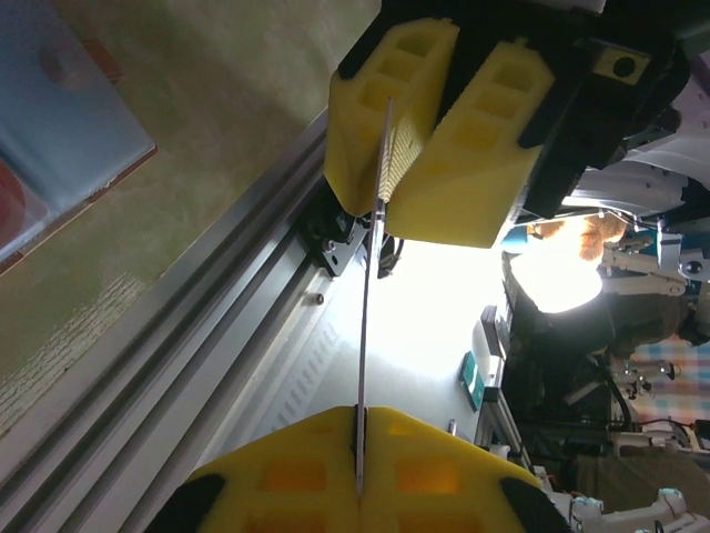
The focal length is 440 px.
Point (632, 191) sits 39.6 centimeters from the camera.
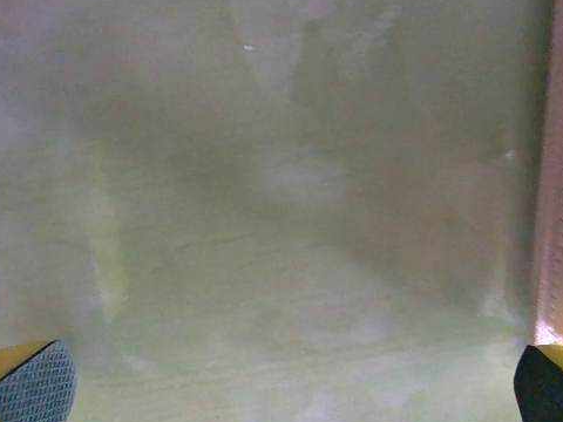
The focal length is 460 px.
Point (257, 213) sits 8.5 centimeters from the camera.
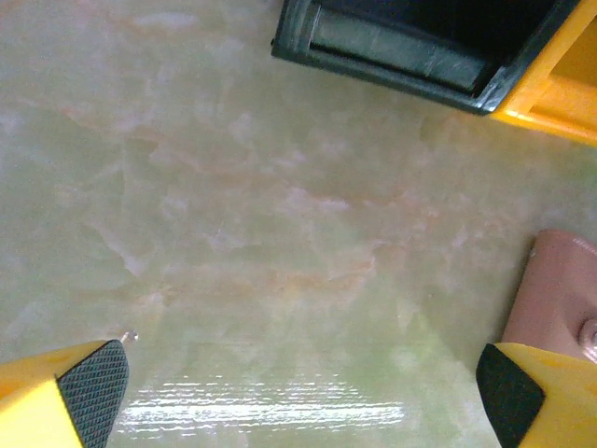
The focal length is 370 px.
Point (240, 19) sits 18.8 centimeters from the camera.
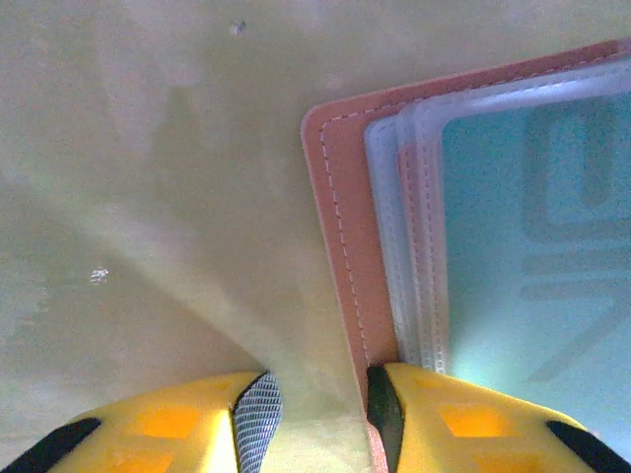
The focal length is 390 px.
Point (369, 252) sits 7.3 centimeters from the camera.
